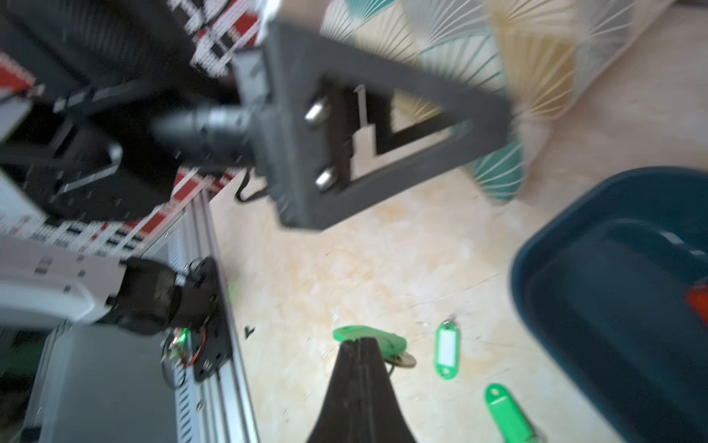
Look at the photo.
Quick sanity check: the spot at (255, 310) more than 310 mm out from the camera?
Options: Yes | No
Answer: Yes
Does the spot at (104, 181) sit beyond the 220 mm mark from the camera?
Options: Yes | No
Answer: No
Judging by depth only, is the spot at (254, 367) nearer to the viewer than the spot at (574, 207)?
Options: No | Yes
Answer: No
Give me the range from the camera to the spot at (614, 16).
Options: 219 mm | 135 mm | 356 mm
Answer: 219 mm
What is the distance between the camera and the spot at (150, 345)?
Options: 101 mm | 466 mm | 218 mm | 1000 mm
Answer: 466 mm
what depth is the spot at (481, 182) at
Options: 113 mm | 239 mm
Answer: 239 mm
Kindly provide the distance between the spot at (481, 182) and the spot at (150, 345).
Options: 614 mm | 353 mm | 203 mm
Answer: 614 mm
